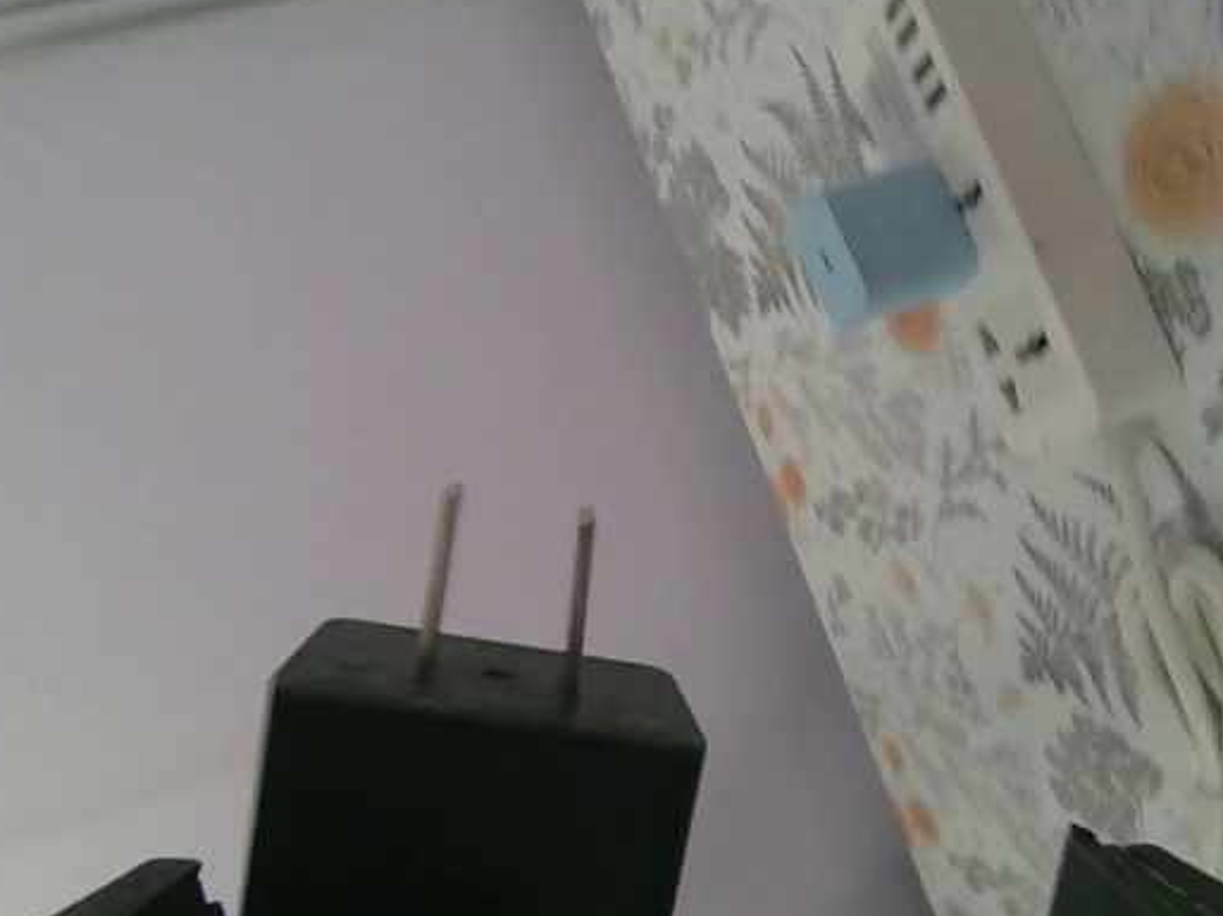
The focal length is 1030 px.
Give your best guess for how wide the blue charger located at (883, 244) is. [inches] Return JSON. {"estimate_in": 2.0}
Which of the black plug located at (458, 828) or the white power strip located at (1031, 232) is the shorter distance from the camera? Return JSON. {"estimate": "black plug"}
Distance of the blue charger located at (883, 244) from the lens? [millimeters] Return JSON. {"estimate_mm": 309}
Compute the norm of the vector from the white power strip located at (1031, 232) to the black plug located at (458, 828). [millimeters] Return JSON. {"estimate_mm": 273}
